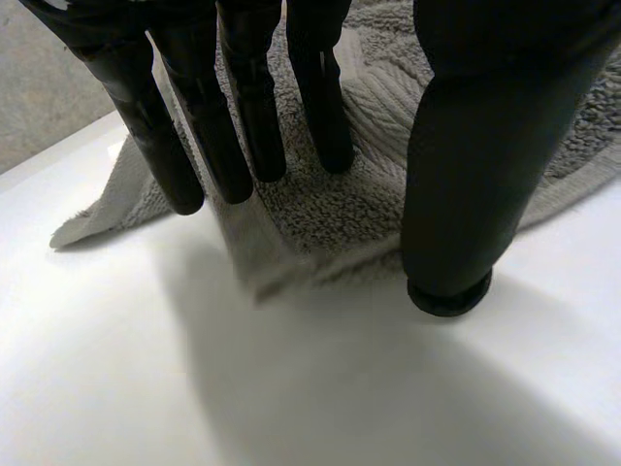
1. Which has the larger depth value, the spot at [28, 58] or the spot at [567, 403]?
The spot at [28, 58]
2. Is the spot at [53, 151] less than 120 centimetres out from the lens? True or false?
True
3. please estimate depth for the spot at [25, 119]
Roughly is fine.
55 centimetres
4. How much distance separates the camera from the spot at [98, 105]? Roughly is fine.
58 centimetres
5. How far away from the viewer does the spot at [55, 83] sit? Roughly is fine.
55 centimetres
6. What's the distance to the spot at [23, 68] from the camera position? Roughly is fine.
52 centimetres
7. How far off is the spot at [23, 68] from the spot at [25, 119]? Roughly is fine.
7 centimetres
